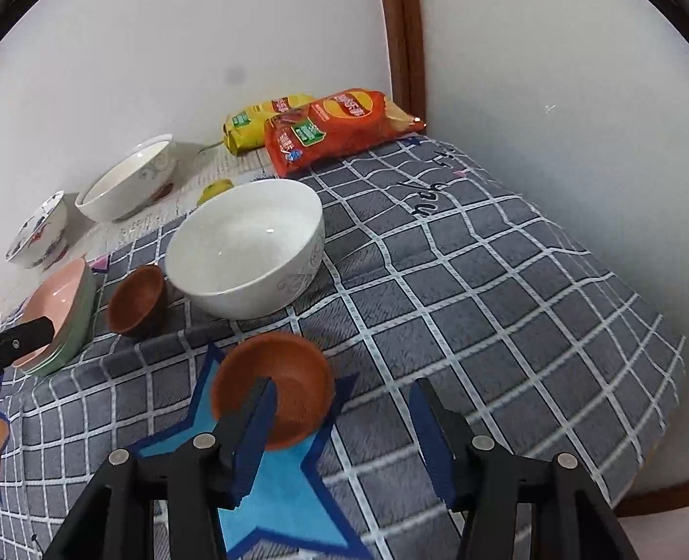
What's the distance to the spot at (446, 365) from the camera position, in mm? Tell me briefly.
Somewhere near 174mm.
how far away is the spot at (403, 270) from the camera in this shot
In mm, please. Answer in a sentence.
The depth is 231mm.
Along the viewing direction, how far away is the spot at (186, 323), in mm? Tell me briefly.
224mm.
Distance between the spot at (403, 270) and the spot at (186, 323) please
In mm, please. Tell me briefly.
Around 183mm.
Please give distance of the spot at (224, 176) from the spot at (313, 141). In mm, please. Tell me briefly.
Roughly 149mm in a straight line.
Estimate the distance from the camera to the spot at (303, 473). In mm, please. Tell me briefly.
Around 141mm.
